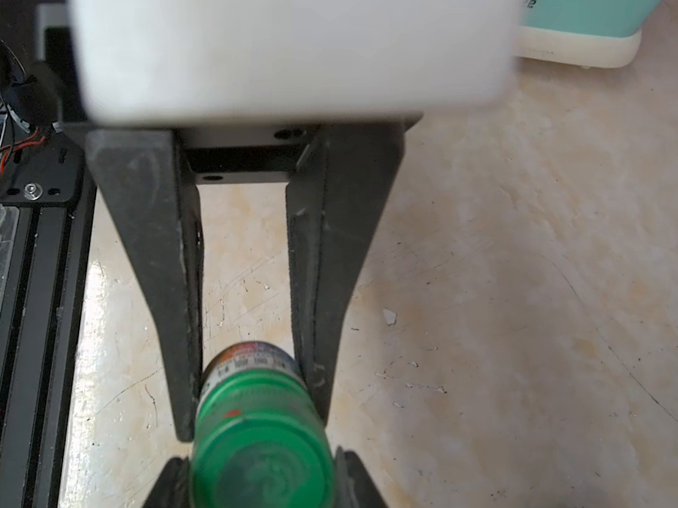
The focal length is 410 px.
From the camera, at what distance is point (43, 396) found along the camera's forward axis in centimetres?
28.5

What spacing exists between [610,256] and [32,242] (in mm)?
532

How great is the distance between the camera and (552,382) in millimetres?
386

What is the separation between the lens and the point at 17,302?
299 millimetres

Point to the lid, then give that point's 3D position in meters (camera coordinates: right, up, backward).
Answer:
(262,489), at (-0.018, -0.050, -0.093)

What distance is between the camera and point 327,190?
0.319 feet

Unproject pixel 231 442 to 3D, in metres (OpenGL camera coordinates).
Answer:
(-0.024, -0.039, -0.089)

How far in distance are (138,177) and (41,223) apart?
0.325 meters

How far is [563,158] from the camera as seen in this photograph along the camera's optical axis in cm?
47.4

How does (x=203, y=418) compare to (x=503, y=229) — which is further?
(x=503, y=229)

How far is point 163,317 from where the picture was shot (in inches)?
3.78

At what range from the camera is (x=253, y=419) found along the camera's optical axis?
0.090 meters

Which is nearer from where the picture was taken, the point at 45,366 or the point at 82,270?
the point at 45,366

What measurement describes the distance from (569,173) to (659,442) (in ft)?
0.758

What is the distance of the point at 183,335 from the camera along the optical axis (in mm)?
99

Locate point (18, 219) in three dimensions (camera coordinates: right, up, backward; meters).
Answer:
(-0.285, 0.029, -0.318)

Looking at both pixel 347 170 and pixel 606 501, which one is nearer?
pixel 347 170

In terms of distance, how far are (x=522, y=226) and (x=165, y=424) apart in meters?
0.362
